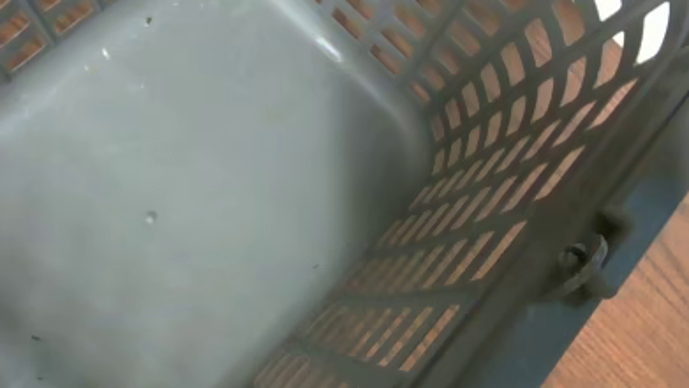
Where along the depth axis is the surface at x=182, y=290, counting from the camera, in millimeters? 358 millimeters.
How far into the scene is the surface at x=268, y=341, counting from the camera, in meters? 0.361 meters.
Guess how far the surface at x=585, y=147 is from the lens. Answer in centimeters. 18.1 centimeters.
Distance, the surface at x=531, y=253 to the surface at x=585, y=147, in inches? 2.2 inches.
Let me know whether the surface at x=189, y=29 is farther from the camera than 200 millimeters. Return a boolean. True
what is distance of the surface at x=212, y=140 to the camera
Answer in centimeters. 38.5 centimeters.
